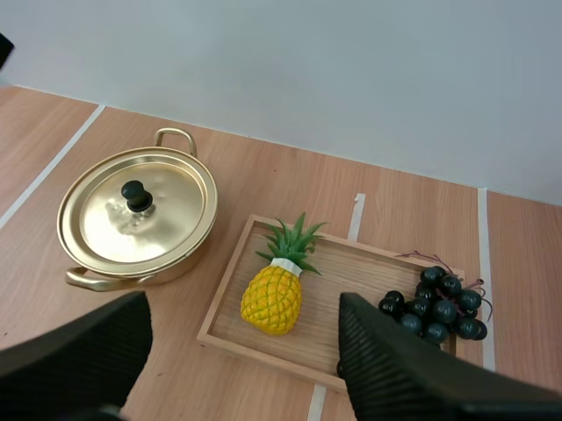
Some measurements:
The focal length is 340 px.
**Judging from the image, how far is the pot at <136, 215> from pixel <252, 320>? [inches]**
As the crow flies, the pot at <136, 215> to pixel <252, 320> is 6.5 inches.

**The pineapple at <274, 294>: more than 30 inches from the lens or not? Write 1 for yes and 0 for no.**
0

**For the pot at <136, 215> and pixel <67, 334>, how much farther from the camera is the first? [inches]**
Taking pixel <67, 334> as the reference, the pot at <136, 215> is farther away by 11.1 inches.

